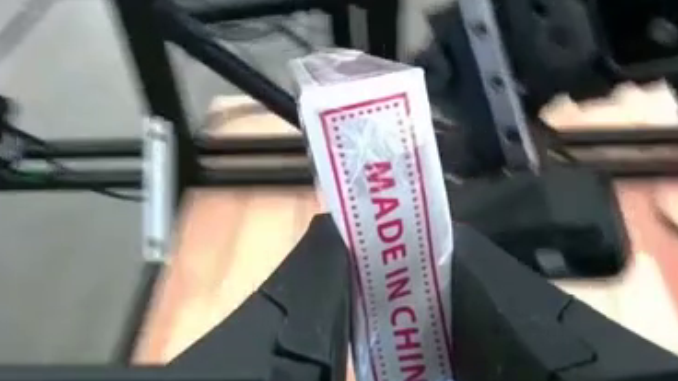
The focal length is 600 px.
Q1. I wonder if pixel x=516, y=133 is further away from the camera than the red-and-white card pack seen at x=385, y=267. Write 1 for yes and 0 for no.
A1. 1

